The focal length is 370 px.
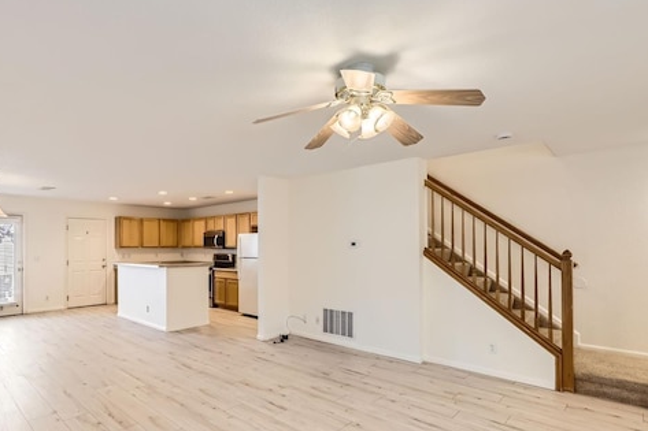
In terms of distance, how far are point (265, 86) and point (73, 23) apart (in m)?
1.07

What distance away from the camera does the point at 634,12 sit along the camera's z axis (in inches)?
72.2

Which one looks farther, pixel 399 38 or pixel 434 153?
pixel 434 153

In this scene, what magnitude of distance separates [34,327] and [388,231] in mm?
6008

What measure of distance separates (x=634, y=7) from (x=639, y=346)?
4.07m

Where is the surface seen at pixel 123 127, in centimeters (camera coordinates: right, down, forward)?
(-175, -76, 308)

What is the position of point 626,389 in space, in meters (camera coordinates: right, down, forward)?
(2.67, 1.57, 3.45)

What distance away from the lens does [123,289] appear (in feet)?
21.7

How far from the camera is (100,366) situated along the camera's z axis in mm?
3893

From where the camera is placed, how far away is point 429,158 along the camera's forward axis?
4.59 meters

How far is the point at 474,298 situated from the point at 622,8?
3.04 metres

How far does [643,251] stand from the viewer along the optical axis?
14.4 ft

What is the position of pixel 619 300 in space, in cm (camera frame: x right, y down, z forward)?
(333, 99, 448)

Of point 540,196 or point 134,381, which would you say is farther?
point 540,196

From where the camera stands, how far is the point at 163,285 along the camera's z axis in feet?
18.6

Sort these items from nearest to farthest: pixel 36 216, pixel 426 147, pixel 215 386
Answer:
pixel 215 386, pixel 426 147, pixel 36 216

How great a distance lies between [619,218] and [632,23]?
337 cm

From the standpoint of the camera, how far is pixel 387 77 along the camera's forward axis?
7.56ft

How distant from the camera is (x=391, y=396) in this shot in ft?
11.1

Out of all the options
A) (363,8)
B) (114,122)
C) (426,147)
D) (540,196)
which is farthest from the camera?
(540,196)

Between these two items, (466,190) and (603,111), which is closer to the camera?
(603,111)

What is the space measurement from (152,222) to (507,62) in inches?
333

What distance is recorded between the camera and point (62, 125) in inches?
115
